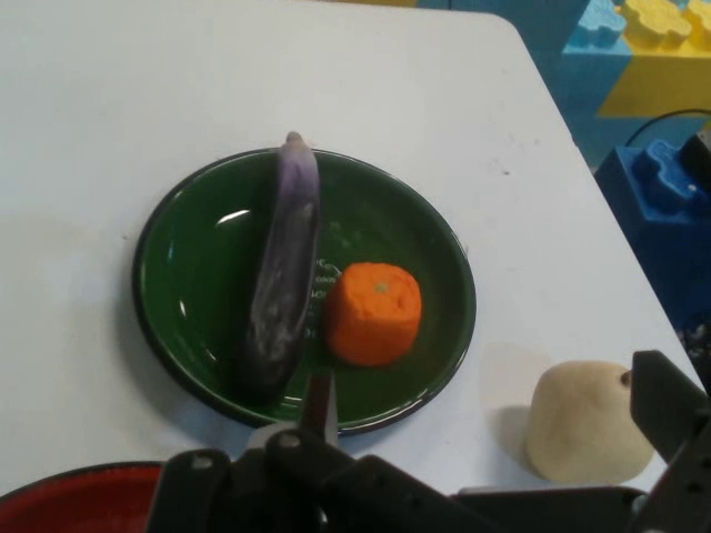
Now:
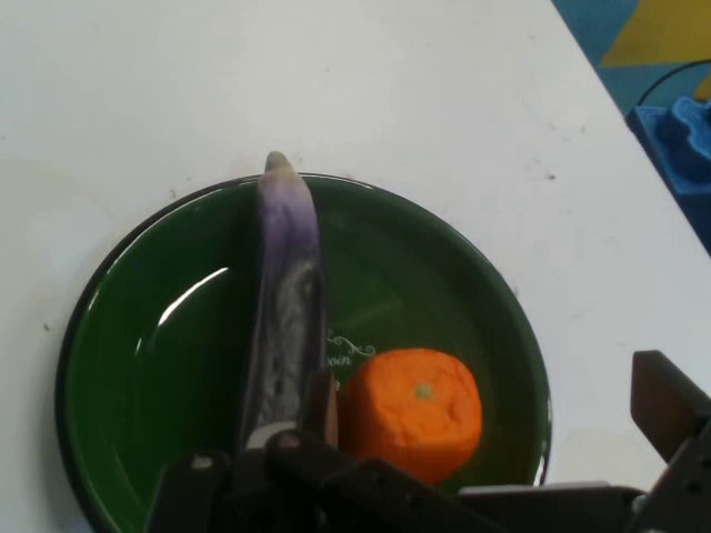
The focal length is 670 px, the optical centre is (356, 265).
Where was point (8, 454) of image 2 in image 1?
[96, 311]
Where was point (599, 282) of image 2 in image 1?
[533, 249]
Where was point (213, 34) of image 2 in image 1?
[255, 53]
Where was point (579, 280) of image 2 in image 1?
[517, 246]
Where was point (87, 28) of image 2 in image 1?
[162, 43]
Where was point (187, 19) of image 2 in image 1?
[236, 41]
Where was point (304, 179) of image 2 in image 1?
[314, 152]
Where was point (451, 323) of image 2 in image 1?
[413, 263]
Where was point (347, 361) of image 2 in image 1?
[333, 280]
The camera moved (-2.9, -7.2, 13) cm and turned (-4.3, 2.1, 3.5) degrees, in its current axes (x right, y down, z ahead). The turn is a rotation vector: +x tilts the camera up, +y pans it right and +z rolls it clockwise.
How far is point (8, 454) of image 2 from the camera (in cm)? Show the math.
Same point in image 1: (96, 311)
Lens distortion: small
Without the rotation = (96, 311) rotated by (4.3, -2.1, -3.5) degrees = (70, 278)
Disparity in y = 278 - 454 = -176 px
Pixels from centre = 278 - 265 = 13 px
Depth = (focal length * move down - pixels from centre * move ahead) / disparity = (670 * (-7.2) - 13 * 13) / (-176) = (-4824 - 169) / (-176) = -4993 / (-176) = 28.4 cm
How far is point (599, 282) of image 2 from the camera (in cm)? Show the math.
Same point in image 1: (533, 249)
Lens distortion: small
Without the rotation = (533, 249) rotated by (4.3, -2.1, -3.5) degrees = (505, 189)
Disparity in x = 505 - 599 = -94 px
Pixels from centre = 505 - 356 = 149 px
Depth = (focal length * move right - pixels from centre * move ahead) / disparity = (670 * (-2.9) - 149 * 13) / (-94) = (-1943 - 1937) / (-94) = -3880 / (-94) = 41.3 cm
